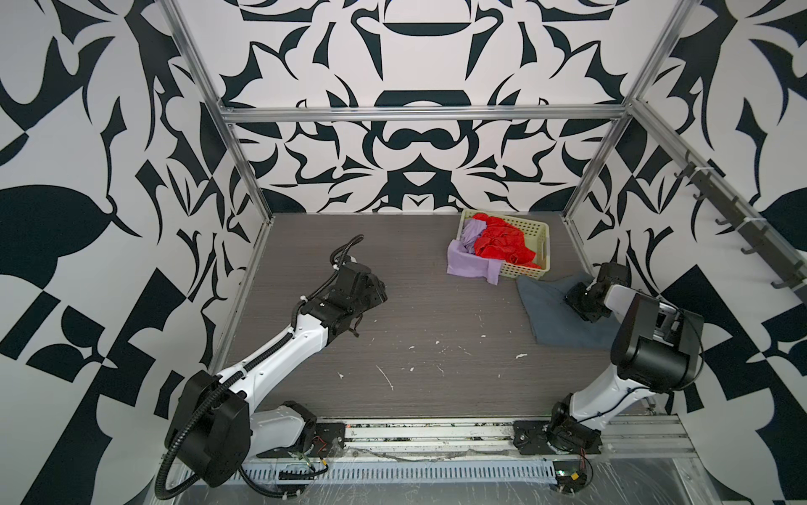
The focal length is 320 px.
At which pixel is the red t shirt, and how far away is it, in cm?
(502, 240), 102.4 cm
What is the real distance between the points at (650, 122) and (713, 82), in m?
0.15
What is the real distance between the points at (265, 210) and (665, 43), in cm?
132.1
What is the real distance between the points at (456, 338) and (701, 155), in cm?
73.5
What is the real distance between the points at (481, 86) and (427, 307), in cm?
66.7
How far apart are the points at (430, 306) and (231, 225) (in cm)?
70.2
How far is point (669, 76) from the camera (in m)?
0.82
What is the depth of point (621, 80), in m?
0.90
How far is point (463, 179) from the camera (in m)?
1.17
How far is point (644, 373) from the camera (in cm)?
49.1
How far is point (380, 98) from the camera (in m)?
0.93
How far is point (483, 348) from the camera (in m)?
0.91
